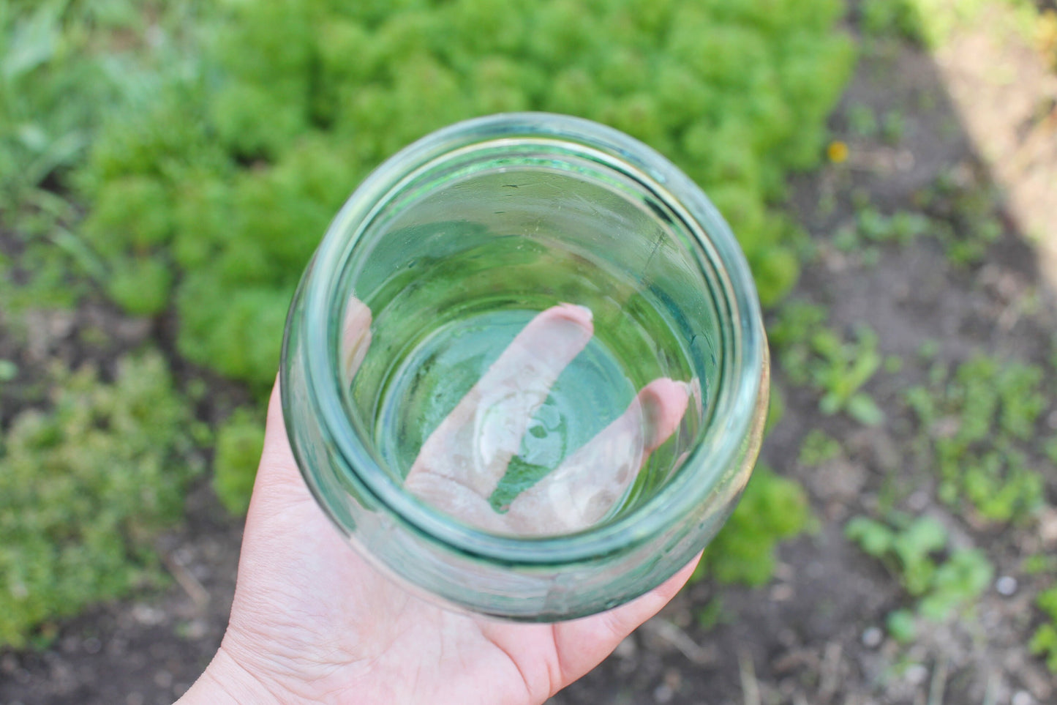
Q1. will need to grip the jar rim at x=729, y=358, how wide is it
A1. Roughly 90 millimeters

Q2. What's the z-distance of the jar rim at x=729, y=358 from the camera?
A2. Roughly 213 millimeters

